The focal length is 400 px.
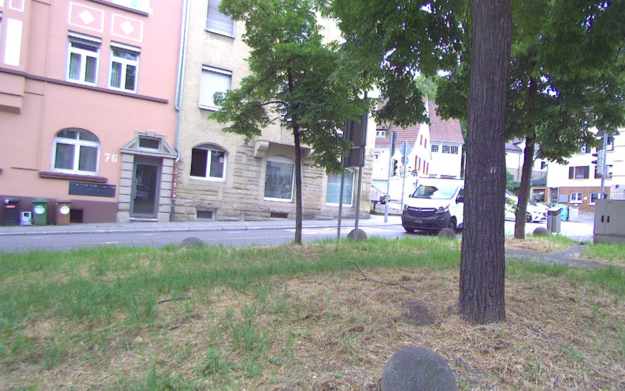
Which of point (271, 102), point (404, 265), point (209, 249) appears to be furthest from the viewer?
point (271, 102)

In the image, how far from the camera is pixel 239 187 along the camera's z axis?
18.3m

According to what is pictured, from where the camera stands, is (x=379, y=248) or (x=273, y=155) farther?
(x=273, y=155)

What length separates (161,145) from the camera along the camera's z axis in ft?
54.8

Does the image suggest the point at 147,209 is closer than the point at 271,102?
No

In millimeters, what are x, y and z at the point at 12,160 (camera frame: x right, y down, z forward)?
(-10519, -1187, 14551)

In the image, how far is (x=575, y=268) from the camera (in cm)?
649

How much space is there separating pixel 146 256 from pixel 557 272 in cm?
643

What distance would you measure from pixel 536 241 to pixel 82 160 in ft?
52.0

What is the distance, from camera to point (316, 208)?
790 inches

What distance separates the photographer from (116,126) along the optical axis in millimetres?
16002

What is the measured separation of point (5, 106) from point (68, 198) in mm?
3611

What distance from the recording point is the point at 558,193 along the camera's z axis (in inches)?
1964

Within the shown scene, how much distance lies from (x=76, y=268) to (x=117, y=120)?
1185 centimetres

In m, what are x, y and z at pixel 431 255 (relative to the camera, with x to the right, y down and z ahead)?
(2.07, 1.00, 6.91)

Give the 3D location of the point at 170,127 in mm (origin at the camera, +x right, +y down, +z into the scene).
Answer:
(-5852, -2712, 16921)

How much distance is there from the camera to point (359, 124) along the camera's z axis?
9480 millimetres

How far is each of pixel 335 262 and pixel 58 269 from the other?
3799mm

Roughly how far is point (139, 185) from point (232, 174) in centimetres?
376

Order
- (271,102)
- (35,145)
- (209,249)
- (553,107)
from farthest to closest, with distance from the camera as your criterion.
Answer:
(35,145)
(553,107)
(271,102)
(209,249)

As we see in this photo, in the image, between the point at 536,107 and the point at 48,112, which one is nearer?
the point at 536,107

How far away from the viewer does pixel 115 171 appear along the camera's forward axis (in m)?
16.0

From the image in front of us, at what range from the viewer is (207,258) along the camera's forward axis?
6468 mm
